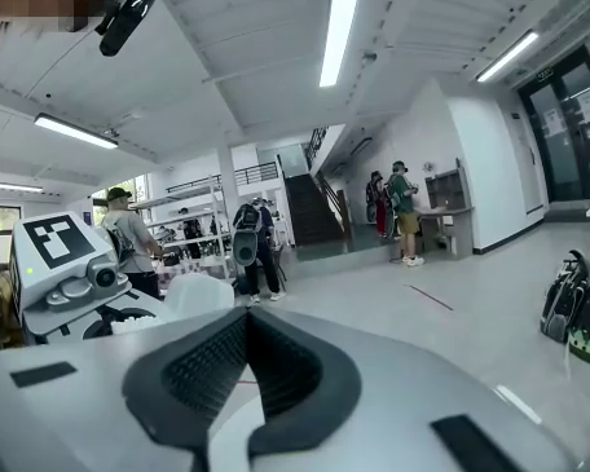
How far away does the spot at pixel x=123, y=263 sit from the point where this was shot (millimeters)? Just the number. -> 1263
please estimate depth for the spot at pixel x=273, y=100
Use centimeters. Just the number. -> 251.9
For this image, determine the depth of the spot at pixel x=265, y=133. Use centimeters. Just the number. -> 315.8
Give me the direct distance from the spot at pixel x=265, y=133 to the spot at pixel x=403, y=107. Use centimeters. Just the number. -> 279.8
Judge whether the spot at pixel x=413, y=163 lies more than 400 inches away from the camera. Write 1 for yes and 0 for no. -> 0
